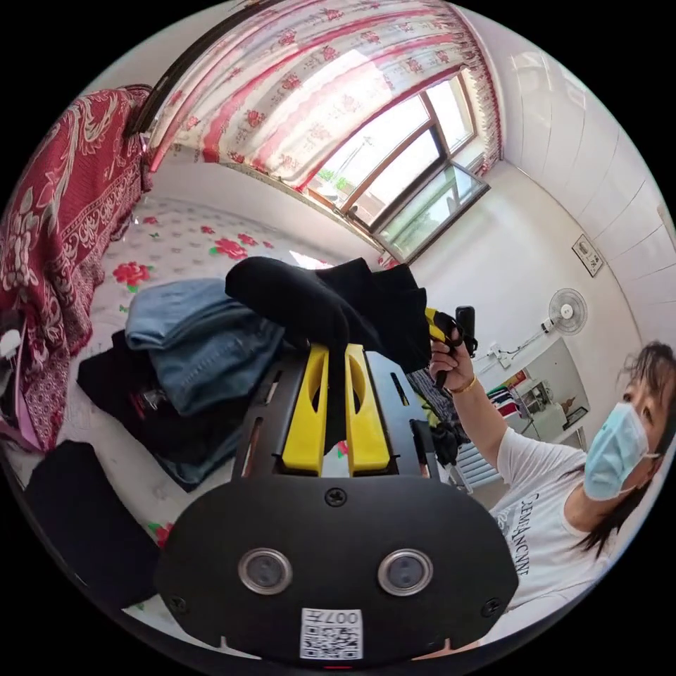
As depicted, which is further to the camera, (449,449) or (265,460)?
(449,449)

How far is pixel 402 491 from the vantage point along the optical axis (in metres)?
0.047

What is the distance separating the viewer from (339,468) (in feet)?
1.721

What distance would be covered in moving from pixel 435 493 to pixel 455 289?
7.894ft

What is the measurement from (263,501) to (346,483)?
0.025 meters

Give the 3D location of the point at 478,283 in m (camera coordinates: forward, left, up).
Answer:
(1.800, -1.514, 0.663)

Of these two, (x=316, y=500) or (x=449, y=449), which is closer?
(x=316, y=500)

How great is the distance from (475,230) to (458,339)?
7.285 feet

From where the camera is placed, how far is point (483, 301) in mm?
1802

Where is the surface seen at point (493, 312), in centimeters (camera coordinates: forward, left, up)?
(174.9, -165.5, 34.3)

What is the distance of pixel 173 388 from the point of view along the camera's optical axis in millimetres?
191

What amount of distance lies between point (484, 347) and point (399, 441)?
240.0 cm

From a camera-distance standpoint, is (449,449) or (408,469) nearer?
(408,469)

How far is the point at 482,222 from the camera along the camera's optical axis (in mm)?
1582

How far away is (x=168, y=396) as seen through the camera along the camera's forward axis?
7.29 inches

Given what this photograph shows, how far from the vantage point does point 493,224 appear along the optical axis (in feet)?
4.970

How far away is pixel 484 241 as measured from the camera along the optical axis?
163.9 cm

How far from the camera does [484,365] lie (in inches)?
74.69

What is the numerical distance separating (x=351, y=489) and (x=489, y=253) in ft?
8.138

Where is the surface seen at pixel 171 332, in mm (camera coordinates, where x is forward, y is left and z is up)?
(208, 225, 15)
